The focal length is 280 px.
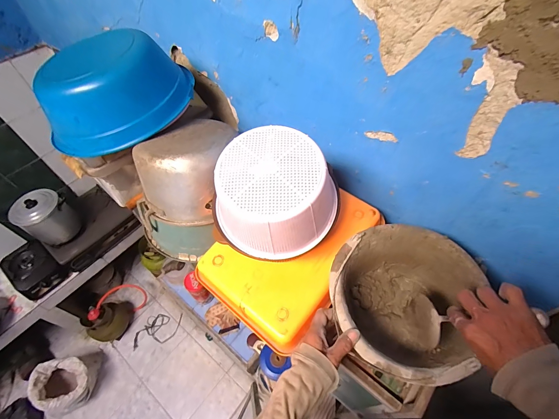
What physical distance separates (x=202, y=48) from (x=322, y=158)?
20.27 inches

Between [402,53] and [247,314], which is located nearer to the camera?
[402,53]

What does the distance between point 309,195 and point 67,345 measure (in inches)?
100.30

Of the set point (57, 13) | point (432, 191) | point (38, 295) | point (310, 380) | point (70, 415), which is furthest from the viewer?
point (70, 415)

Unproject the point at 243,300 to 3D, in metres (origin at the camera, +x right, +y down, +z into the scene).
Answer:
(-0.067, 0.167, 0.516)

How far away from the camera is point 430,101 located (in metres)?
0.441

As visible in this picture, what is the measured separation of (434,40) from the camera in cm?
38.2

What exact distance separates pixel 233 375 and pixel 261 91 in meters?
1.942

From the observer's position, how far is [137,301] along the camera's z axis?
7.579 feet

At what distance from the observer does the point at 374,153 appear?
1.887 feet

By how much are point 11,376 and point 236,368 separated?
1594mm

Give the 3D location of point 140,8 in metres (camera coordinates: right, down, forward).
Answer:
(-0.376, -0.545, 0.765)

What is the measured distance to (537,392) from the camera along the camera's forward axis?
285 millimetres

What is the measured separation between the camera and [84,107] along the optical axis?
0.535m

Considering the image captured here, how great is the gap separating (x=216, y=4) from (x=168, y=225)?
48.2 centimetres

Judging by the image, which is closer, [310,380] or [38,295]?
[310,380]

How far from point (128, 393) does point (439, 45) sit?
2.433m

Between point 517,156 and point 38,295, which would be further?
point 38,295

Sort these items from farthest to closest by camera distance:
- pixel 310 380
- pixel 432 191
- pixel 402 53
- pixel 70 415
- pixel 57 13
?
1. pixel 70 415
2. pixel 57 13
3. pixel 432 191
4. pixel 402 53
5. pixel 310 380

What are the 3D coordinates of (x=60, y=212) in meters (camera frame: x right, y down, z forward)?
(-1.256, 0.016, 1.622)

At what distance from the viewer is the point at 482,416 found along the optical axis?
1.566 m

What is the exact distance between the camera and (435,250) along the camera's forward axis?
51.6cm

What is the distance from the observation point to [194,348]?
80.19 inches
